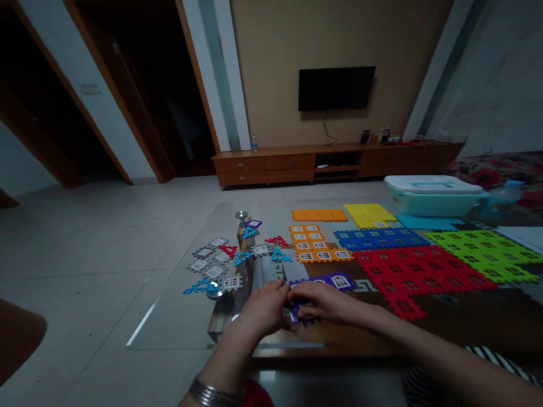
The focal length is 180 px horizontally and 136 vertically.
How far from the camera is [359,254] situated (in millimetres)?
483

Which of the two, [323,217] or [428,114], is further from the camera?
[428,114]

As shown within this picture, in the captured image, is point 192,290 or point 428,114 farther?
point 428,114

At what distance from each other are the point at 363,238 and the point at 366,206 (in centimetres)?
25.2

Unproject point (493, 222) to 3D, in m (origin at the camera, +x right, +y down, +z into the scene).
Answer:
(0.761, 0.088, 0.615)

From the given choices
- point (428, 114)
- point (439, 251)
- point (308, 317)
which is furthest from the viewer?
point (428, 114)

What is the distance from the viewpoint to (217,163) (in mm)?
1740

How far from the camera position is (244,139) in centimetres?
195.2

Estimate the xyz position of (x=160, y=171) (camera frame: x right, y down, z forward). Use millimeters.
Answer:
(-1521, -577, 2440)

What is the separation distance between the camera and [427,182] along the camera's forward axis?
2.186 ft

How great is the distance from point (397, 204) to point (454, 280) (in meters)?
0.365

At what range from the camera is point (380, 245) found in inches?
20.20

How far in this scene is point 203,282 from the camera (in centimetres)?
43.0

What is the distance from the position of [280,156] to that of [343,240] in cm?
153.2

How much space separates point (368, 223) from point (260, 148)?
70.14 inches

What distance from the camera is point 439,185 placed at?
0.636 metres

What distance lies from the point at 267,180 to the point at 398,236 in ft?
5.231

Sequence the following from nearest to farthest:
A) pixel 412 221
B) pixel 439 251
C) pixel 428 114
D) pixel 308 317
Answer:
pixel 308 317 < pixel 439 251 < pixel 412 221 < pixel 428 114

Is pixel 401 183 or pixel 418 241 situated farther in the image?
pixel 401 183

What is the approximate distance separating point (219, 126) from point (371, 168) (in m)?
1.748

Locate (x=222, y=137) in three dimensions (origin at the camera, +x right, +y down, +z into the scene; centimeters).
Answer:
(-54.0, -96.1, 195.0)

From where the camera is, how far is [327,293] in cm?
30.5

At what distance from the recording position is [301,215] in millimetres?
688
